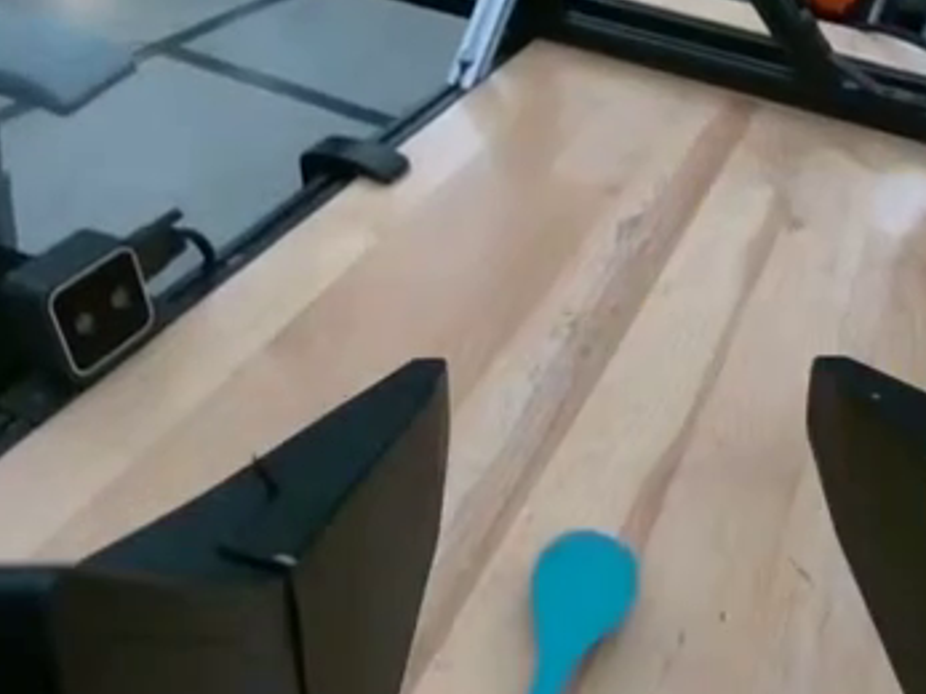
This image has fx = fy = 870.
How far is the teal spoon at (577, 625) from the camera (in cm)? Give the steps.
Physical span: about 2.8 cm
Edges: (534, 622), (617, 628)
Apparent span = sqrt((617 - 534)^2 + (628 - 622)^2) = 83 px
Depth = focal length * physical span / apparent span = 870 * 2.8 / 83 = 29.3 cm
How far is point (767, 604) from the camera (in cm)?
30.3
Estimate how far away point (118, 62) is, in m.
0.746
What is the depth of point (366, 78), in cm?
233.7
